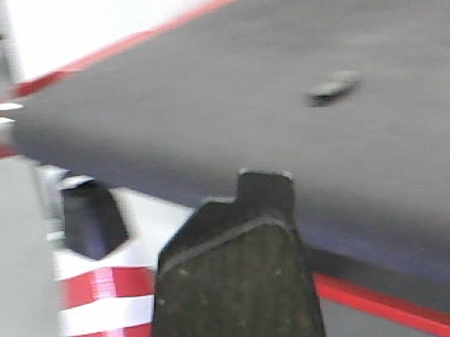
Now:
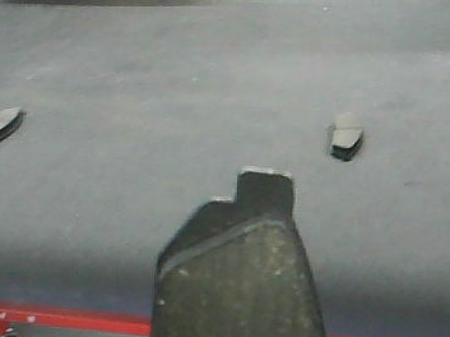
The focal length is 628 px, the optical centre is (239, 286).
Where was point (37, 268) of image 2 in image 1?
[363, 226]
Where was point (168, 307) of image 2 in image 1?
moved
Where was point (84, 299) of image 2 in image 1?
[403, 264]
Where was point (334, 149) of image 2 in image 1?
out of view
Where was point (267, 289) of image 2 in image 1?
moved
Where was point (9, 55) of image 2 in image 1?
[333, 20]
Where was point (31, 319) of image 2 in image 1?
hidden
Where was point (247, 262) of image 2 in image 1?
moved
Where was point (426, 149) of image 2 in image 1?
out of view
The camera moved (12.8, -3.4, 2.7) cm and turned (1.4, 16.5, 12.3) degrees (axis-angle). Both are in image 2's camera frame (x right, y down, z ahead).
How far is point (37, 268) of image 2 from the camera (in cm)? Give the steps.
Same point in image 1: (363, 226)
Lens distortion: small
With the camera's turn undone = (363, 226) rotated by (-1.4, -16.5, -12.3) degrees = (168, 237)
Disparity in x = 168 - 37 = 131 px
Pixels from centre = 168 - 239 = -71 px
Depth = (focal length * move right - pixels from centre * move ahead) / disparity = (628 * 12.8 - (-71) * 2.7) / 131 = (8038.4 - (-191.7)) / 131 = 8230.1 / 131 = 62.8 cm
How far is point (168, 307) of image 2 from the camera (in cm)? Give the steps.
Same point in image 1: it moved, so can't triangulate
Depth by eye ≈ 11.2 cm
